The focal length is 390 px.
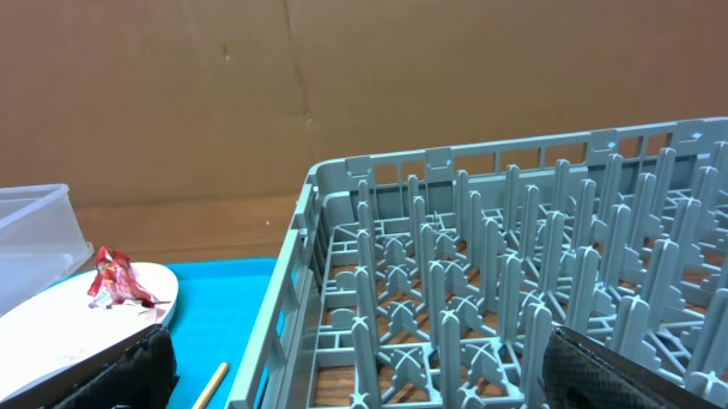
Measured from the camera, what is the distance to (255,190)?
656mm

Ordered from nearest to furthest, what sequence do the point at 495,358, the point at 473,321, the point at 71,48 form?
the point at 495,358, the point at 473,321, the point at 71,48

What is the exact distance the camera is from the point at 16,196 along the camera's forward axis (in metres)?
0.52

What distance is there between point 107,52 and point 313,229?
452 mm

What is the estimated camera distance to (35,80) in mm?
598

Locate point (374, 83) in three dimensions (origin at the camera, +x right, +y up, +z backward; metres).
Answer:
(0.015, 0.173, -0.553)

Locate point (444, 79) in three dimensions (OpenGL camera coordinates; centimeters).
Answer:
(11.2, 17.4, -54.1)

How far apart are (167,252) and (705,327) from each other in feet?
1.82

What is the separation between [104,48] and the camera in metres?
0.56

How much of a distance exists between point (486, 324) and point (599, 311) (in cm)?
9.0

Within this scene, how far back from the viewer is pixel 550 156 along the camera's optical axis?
0.48 metres

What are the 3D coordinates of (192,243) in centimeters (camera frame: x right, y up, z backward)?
(-24.1, -5.5, -53.9)

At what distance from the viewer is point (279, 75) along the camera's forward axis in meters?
0.56

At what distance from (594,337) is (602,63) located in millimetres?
382

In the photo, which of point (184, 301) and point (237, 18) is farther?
point (237, 18)

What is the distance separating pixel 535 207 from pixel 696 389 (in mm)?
208

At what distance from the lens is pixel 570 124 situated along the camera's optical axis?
0.55 meters

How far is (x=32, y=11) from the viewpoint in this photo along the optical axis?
1.802ft

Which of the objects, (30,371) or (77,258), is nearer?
(30,371)

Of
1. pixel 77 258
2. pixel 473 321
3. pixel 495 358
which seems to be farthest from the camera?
pixel 77 258

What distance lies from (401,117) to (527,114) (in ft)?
0.58

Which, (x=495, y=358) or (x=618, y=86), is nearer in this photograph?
(x=495, y=358)

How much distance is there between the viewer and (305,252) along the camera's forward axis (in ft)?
1.13
